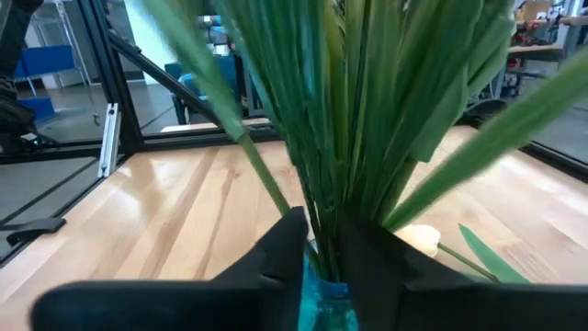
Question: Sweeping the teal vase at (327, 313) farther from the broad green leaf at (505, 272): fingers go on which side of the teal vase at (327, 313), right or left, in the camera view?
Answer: Right

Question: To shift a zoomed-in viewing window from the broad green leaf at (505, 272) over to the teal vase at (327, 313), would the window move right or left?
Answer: Left

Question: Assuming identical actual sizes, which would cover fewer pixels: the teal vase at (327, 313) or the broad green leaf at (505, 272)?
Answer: The broad green leaf

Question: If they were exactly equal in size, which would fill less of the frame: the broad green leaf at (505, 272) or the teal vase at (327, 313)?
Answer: The broad green leaf

